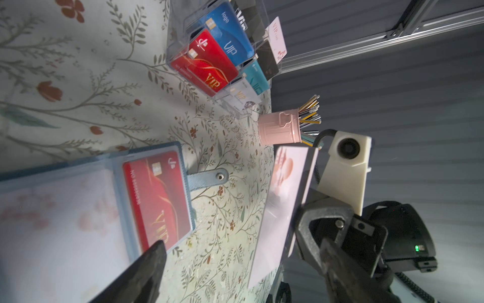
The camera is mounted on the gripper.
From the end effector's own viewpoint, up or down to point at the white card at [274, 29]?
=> up
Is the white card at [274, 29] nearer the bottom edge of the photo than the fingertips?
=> no
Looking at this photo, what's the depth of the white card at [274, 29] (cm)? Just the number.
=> 27.6
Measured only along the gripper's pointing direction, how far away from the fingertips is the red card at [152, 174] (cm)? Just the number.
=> 6.9
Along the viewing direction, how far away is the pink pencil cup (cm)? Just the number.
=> 47.5
